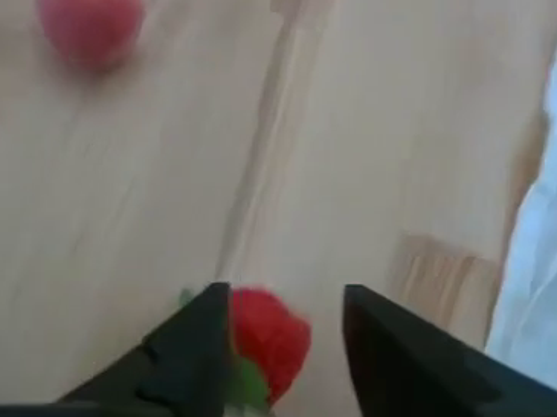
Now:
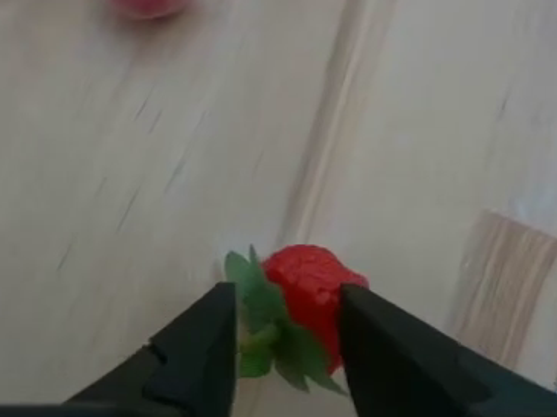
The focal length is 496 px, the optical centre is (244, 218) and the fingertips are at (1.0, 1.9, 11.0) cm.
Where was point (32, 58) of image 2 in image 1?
out of view
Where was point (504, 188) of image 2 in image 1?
[419, 213]
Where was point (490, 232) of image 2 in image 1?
[410, 252]
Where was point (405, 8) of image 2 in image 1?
[327, 52]
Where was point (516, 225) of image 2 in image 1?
[433, 244]
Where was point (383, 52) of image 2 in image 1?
[309, 92]
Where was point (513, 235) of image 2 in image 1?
[430, 254]
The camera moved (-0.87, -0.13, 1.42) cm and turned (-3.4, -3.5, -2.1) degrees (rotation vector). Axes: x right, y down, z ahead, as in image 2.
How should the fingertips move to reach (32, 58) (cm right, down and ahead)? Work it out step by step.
In image 1: out of view, so can't triangulate
Depth ≈ 13.8 cm
Right of the camera = (x − centre x) × depth / focal length = (32 − 244) × 13.8 / 496 = -5.9 cm
Down from the camera = (y − centre y) × depth / focal length = (58 − 218) × 13.8 / 496 = -4.5 cm
From the fingertips = (right, down, depth) − fingertips = (-5.9, -4.5, 13.8) − (1.0, 1.9, 11.0) = (-6.9, -6.4, 2.8) cm
Would the fingertips close on that exact spot? no
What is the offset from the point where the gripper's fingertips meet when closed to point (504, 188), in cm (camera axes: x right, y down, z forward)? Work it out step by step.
In image 1: (419, 213)
Lens distortion: small
Without the rotation = (419, 213) rotated by (3.4, 3.5, 2.1) degrees = (455, 190)
Parallax in x = 455 − 504 = -49 px
Pixels from centre = 455 − 244 = 211 px
Depth = (focal length × move right − pixels from centre × move ahead) / parallax = (496 × (-0.87) − 211 × 1.42) / (-49) = (-431.52 − 299.62) / (-49) = -731.14 / (-49) = 14.9 cm
Right of the camera = (x − centre x) × depth / focal length = (504 − 244) × 14.9 / 496 = 7.8 cm
Down from the camera = (y − centre y) × depth / focal length = (188 − 218) × 14.9 / 496 = -0.9 cm
From the fingertips = (right, down, depth) − fingertips = (7.8, -0.9, 14.9) − (1.0, 1.9, 11.0) = (6.8, -2.8, 3.9) cm
Would the fingertips close on that exact spot? no
